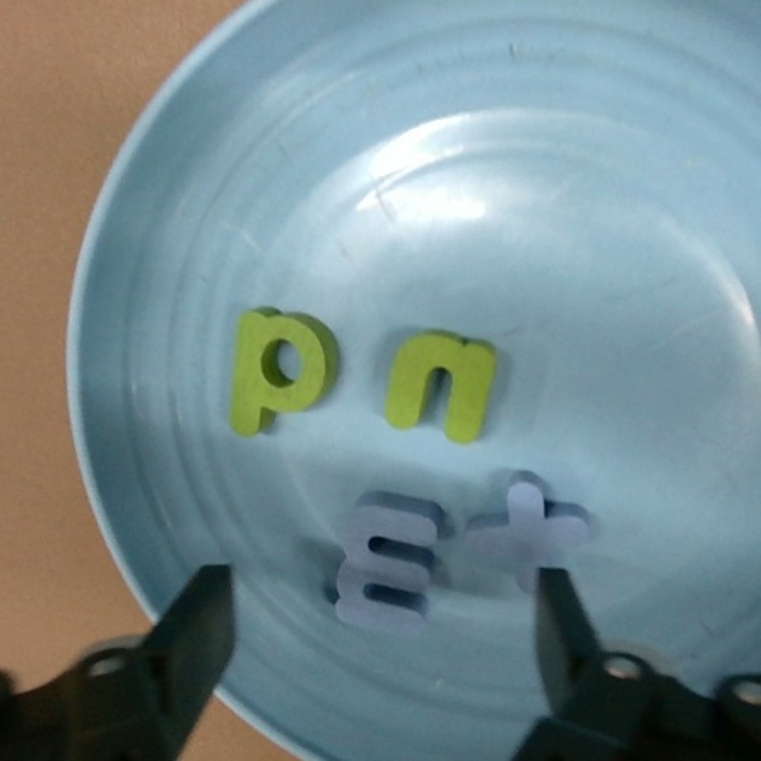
Operator: If I'm the end effector, what's the offset to the yellow-green letter at (265, 392) from my fingertips?
(A) 2.8 cm to the right, then 5.6 cm up, then 0.3 cm forward
(B) 2.8 cm to the left, then 5.6 cm up, then 0.3 cm forward
(C) 2.8 cm to the left, then 5.6 cm down, then 0.3 cm forward
(D) 2.8 cm to the right, then 5.6 cm down, then 0.3 cm forward
Robot: B
Operator: Before grasping the blue plate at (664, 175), what lateral and vertical alignment move is needed?
(A) 6.2 cm to the left, then 10.5 cm down
(B) 6.2 cm to the right, then 10.5 cm down
(C) 6.2 cm to the right, then 10.5 cm up
(D) 6.2 cm to the left, then 10.5 cm up
Robot: C
